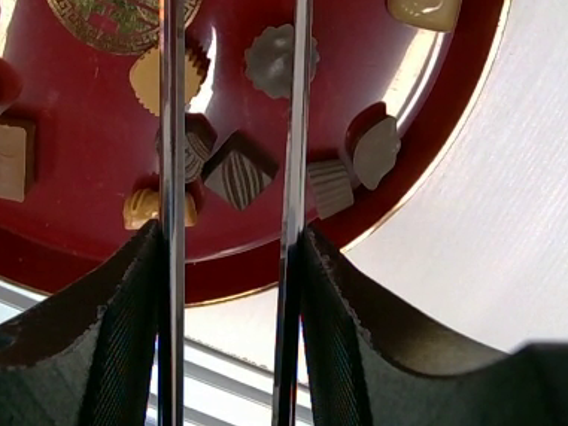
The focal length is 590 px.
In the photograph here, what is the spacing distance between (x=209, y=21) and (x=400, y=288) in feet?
0.526

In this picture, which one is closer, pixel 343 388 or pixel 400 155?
pixel 343 388

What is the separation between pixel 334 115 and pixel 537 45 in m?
0.089

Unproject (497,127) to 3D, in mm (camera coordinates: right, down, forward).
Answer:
(94, -38, 264)

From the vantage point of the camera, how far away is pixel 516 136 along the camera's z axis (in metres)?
0.266

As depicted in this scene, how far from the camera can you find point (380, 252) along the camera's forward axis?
29.2 cm

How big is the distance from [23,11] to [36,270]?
12.1 centimetres

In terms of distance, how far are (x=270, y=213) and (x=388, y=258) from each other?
6.3cm

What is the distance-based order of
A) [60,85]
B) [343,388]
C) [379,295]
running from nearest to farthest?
[343,388]
[379,295]
[60,85]

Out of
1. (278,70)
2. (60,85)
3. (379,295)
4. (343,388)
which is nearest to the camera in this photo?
(343,388)

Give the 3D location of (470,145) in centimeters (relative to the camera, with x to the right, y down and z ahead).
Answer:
(8.3, -3.1, 26.7)

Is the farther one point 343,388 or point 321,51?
point 321,51

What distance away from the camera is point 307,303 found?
11.4 centimetres

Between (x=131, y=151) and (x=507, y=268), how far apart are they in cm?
19.0

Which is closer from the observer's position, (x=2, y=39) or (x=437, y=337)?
(x=437, y=337)

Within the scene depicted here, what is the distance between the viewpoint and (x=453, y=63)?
0.789 ft

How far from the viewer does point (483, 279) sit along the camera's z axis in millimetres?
299

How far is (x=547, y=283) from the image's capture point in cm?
30.0

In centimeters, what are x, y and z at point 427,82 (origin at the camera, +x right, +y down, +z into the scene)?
(6.1, -5.6, 25.0)

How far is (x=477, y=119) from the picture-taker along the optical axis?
10.31 inches

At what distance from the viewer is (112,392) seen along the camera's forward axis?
3.14 inches

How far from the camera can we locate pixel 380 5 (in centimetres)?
23.7

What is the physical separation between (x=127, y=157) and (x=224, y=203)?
0.050m
